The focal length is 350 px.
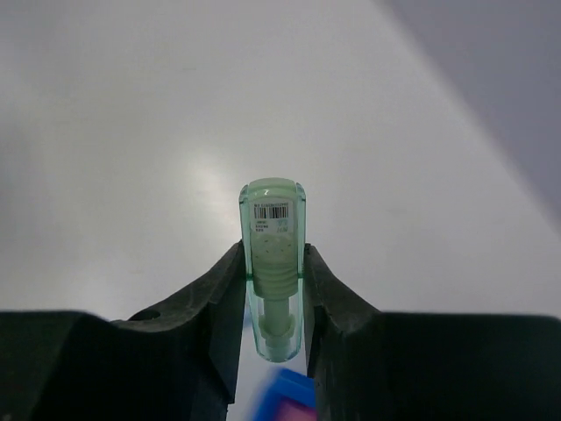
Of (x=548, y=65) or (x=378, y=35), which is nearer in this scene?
(x=548, y=65)

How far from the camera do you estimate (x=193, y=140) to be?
0.389 metres

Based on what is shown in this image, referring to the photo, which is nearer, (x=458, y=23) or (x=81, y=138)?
(x=458, y=23)

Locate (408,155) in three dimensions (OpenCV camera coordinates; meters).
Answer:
(0.136, -0.059, 0.388)

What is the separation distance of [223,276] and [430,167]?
1.114ft

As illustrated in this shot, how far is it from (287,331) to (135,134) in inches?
13.13

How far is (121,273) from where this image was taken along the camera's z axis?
13.79 inches

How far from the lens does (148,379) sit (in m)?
0.052

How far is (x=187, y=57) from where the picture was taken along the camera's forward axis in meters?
0.418

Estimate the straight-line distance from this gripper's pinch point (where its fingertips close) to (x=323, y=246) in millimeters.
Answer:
216

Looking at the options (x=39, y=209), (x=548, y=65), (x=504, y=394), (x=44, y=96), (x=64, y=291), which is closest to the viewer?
(x=504, y=394)

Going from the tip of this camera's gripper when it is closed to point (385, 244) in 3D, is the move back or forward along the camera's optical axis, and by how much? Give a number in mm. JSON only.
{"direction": "forward", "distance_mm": 212}

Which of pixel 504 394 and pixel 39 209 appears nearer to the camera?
pixel 504 394

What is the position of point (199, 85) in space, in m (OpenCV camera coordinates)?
(-0.106, -0.146, 0.408)

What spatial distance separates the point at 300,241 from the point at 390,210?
0.859 ft

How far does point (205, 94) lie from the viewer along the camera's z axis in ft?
1.329

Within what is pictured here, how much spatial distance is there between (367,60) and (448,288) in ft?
0.921

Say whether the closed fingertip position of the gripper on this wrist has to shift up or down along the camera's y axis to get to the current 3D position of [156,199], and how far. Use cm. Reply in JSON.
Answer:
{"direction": "up", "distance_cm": 2.8}

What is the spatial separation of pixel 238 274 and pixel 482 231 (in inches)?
13.25

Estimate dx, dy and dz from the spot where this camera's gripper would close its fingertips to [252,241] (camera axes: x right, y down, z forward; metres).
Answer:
(-0.007, -0.007, -0.022)

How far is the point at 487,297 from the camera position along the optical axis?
347 mm

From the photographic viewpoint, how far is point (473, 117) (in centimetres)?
40.3

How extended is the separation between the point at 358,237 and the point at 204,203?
0.551 ft

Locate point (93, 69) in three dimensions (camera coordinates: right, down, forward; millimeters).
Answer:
(-236, -168, 413)

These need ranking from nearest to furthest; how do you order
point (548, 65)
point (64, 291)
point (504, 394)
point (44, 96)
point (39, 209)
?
point (504, 394), point (548, 65), point (64, 291), point (39, 209), point (44, 96)

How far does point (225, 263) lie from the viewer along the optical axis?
0.382 ft

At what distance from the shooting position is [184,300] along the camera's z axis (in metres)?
0.086
